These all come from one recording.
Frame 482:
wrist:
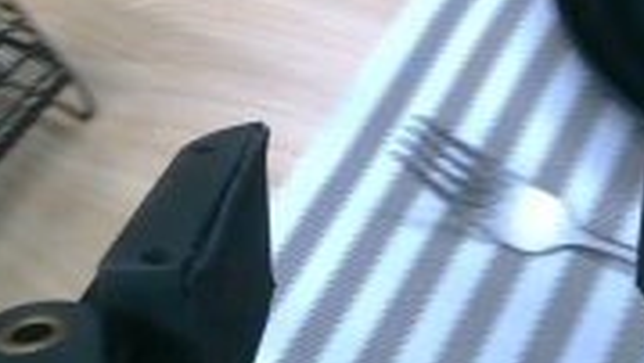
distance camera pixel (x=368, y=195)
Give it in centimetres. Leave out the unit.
27.9
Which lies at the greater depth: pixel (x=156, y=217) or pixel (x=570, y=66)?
pixel (x=570, y=66)
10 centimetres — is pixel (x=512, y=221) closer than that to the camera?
no
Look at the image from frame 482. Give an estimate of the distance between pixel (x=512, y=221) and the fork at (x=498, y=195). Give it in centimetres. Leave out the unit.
1.1
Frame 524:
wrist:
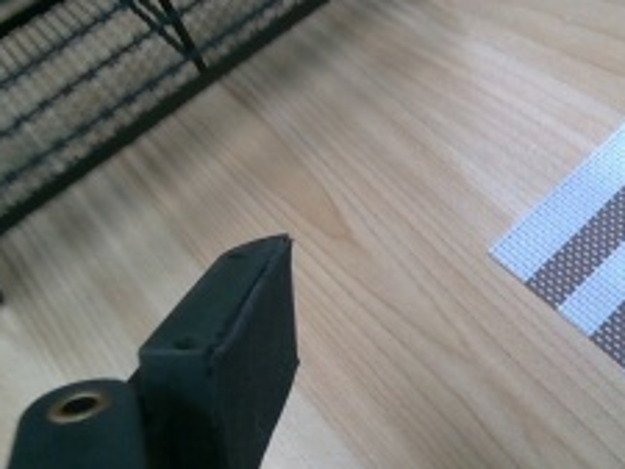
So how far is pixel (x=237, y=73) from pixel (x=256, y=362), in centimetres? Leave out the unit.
16.9
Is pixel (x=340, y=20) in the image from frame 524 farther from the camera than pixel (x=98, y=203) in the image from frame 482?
no
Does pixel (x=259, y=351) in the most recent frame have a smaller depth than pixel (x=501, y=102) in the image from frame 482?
yes
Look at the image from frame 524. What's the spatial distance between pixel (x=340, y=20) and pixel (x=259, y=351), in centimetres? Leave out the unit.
17.9
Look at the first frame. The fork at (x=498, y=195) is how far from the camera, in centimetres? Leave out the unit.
26.4
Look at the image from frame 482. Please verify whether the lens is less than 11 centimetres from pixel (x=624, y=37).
no
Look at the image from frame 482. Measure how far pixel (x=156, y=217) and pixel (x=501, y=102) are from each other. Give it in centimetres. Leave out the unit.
21.9
